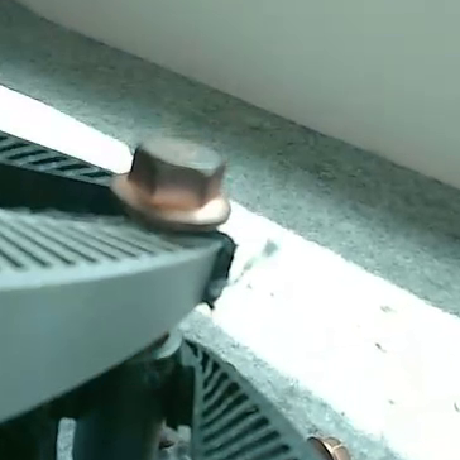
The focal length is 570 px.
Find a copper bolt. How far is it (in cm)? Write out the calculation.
Position in the image: (171, 186)
Edge pixels: (113, 183), (220, 183)
Size in pixels = 220 − 113 = 107 px
Real size ≈ 1.9 cm
Depth = focal length × real size ÷ size in pixels = 570 × 1.9 ÷ 107 = 10.1 cm
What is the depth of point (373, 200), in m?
0.402
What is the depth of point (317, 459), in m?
0.087
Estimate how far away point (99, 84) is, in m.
0.515
